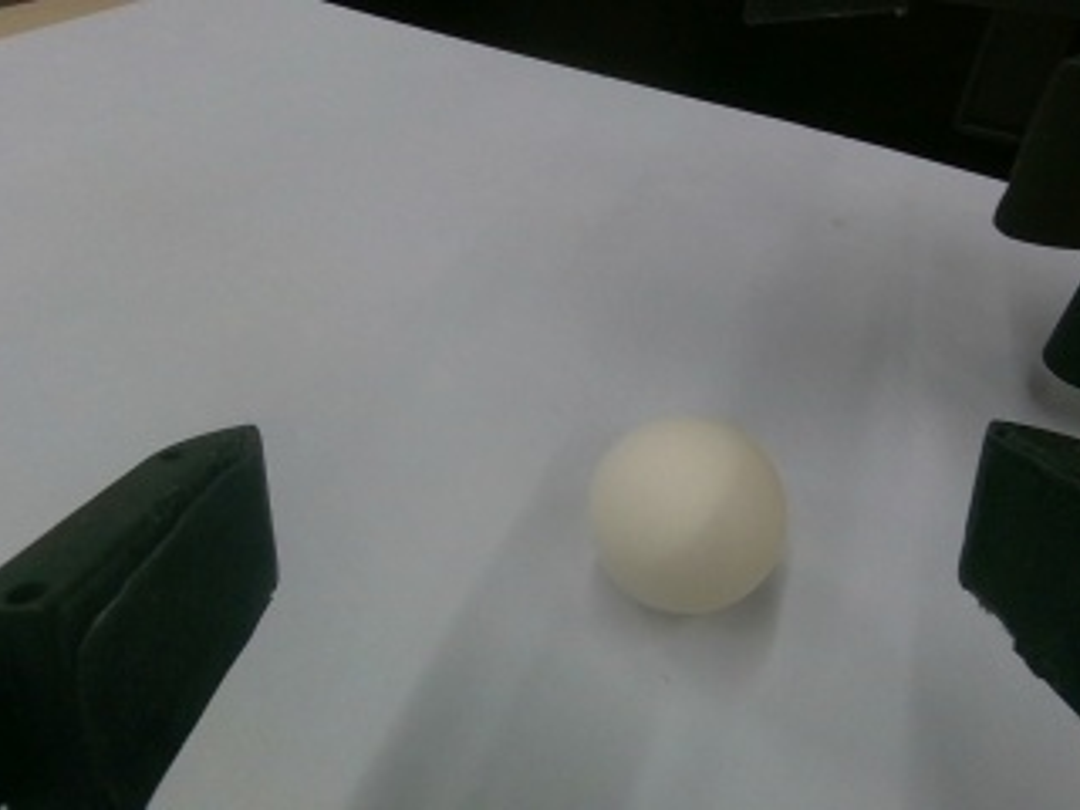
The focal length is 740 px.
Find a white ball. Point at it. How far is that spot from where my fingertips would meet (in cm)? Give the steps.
Where the fingertips would meet: pixel (606, 454), depth: about 11.4 cm
White ball: pixel (683, 497), depth: about 13.7 cm
Ahead = object depth - fingertip depth = 13.7 - 11.4 = 2.3 cm
Right of the fingertips: about 1.6 cm
Down from the fingertips: about 1.0 cm
Straight-line distance = sqrt(ahead^2 + right^2 + down^2) = sqrt(2.3^2 + 1.6^2 + 1.0^2) = 3.0 cm
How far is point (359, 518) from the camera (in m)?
0.17
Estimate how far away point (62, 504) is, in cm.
16.5
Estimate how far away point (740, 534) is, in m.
0.14
